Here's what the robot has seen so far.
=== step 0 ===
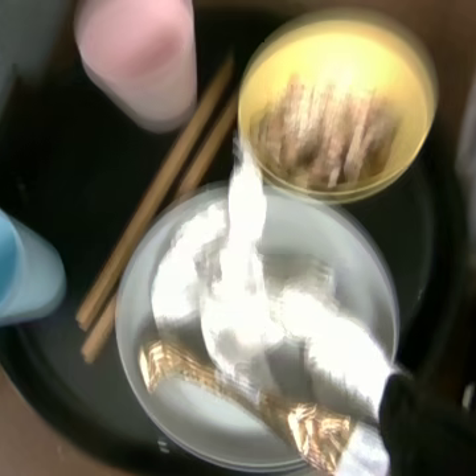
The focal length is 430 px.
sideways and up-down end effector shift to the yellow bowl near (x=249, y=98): 5 centimetres to the right, then 3 centimetres up.
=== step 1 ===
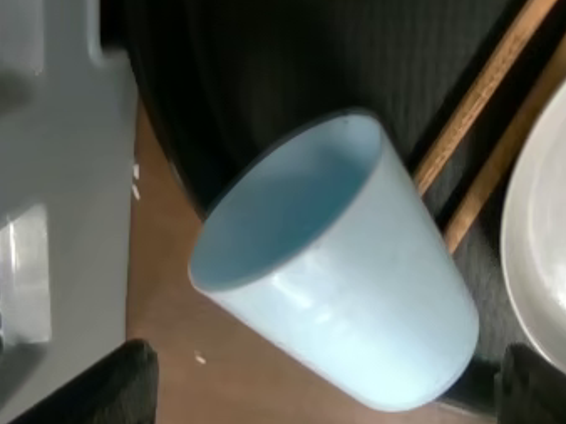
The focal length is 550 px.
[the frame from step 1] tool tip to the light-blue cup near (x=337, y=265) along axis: 5 centimetres.
